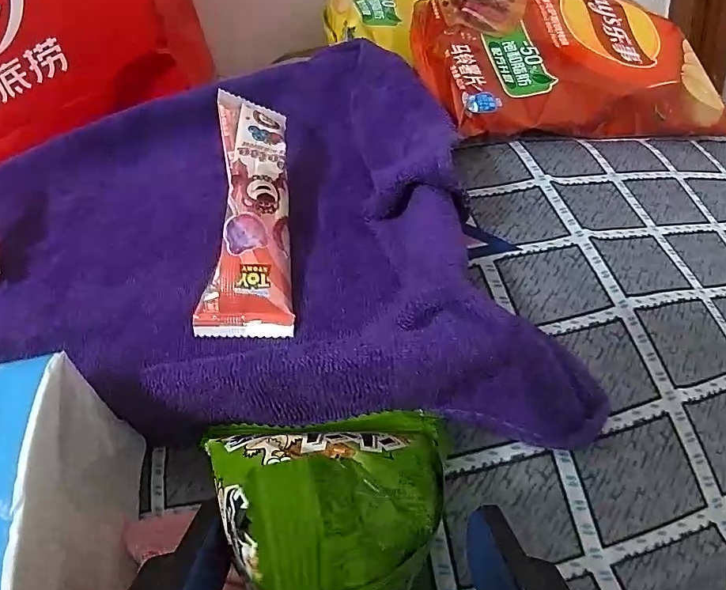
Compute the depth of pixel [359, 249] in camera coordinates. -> 191 mm.
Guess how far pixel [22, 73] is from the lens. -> 243 mm.
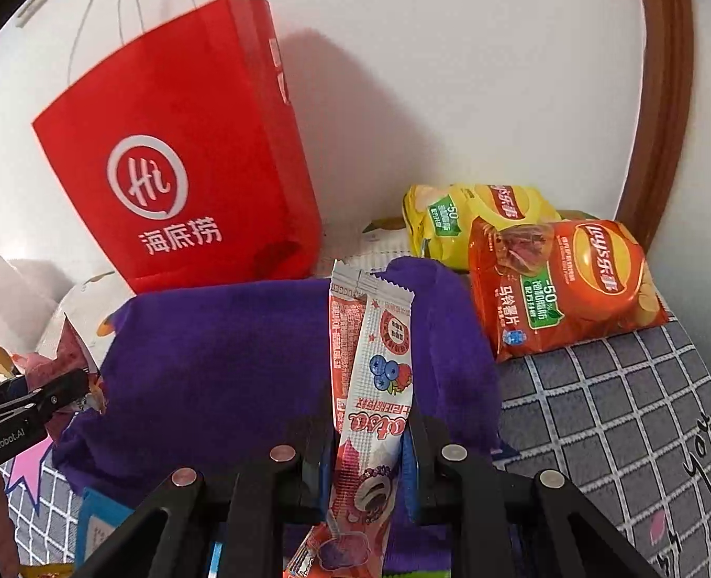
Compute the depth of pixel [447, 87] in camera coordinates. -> 290 mm.
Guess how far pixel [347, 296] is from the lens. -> 103 mm.
